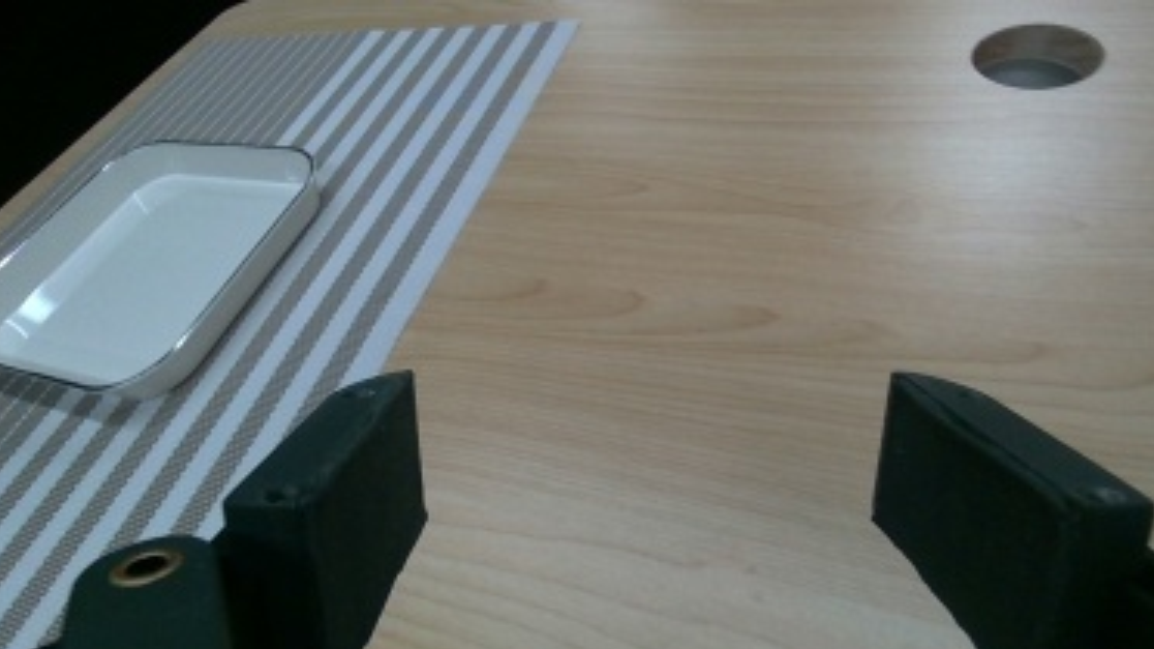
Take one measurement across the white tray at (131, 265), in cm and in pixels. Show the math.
Physical span ≈ 15.9 cm
Opposite edges: (32, 373), (283, 147)
Span in the image = √((283 − 32)² + (373 − 147)²) = 338 px
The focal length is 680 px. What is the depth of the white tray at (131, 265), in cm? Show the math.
Depth = focal length × physical span ÷ span in the image = 680 × 15.9 ÷ 338 = 32.0 cm
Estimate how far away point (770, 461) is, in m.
0.209
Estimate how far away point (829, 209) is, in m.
0.264
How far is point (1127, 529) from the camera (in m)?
0.064
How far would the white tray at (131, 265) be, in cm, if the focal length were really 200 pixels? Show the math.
Depth = focal length × physical span ÷ span in the image = 200 × 15.9 ÷ 338 = 9.4 cm
